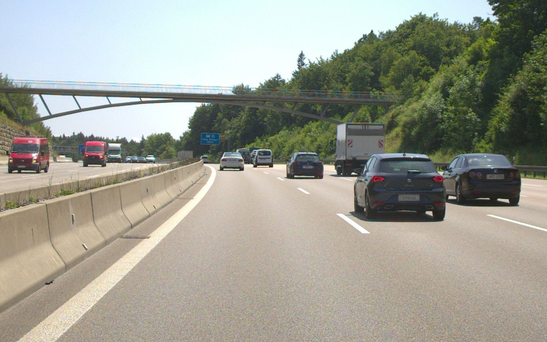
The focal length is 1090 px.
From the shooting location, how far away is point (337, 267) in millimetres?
13948

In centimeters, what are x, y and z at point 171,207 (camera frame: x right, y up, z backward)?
(-252, -89, -2693)

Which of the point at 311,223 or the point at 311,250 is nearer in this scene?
the point at 311,250

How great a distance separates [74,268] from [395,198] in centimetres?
988

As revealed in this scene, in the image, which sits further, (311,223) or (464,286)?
(311,223)

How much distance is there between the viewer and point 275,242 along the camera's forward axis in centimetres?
1766

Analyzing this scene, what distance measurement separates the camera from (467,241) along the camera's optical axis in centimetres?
1819

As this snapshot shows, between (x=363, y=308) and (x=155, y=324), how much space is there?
2170mm

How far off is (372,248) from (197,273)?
431 centimetres

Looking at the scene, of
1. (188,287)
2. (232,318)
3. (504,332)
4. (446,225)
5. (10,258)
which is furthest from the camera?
(446,225)

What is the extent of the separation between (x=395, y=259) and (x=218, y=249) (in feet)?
9.13

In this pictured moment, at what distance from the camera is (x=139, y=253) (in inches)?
616

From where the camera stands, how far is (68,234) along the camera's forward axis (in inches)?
542

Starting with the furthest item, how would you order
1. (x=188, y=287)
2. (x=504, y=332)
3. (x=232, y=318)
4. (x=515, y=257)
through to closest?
1. (x=515, y=257)
2. (x=188, y=287)
3. (x=232, y=318)
4. (x=504, y=332)

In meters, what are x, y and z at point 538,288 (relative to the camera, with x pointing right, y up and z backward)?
(2.93, -1.29, -12.04)

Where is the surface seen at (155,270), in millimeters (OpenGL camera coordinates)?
(-1467, -1228, -13513)

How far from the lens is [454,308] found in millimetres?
10490

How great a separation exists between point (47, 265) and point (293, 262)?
3839 millimetres

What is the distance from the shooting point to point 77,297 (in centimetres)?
1107

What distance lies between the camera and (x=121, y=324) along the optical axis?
9.35m

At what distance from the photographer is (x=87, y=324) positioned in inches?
370

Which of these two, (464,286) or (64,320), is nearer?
(64,320)

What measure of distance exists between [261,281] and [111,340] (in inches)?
158
